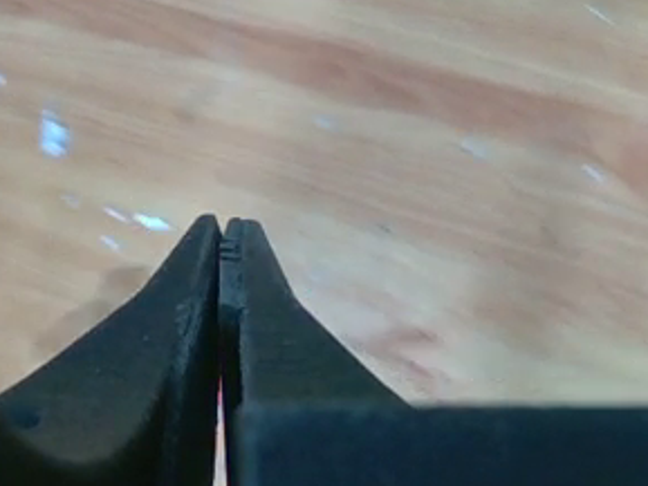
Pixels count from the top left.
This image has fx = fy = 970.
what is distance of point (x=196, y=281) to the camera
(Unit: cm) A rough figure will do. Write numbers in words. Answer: Twelve centimetres
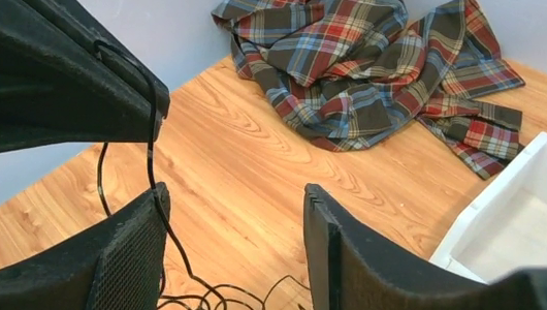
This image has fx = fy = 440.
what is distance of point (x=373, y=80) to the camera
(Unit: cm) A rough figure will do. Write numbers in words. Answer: Fifty-eight centimetres
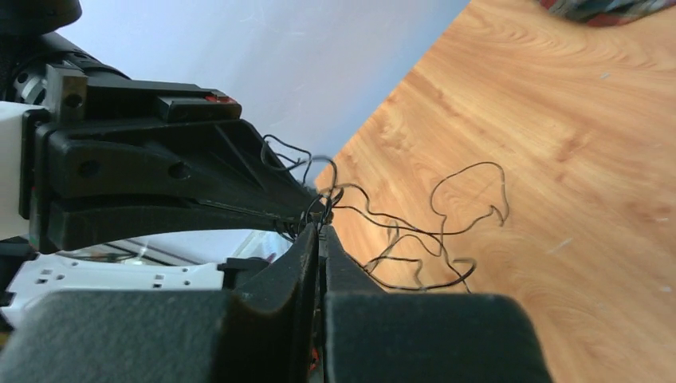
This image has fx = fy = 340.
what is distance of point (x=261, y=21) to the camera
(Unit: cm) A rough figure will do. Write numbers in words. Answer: Fifty-three centimetres
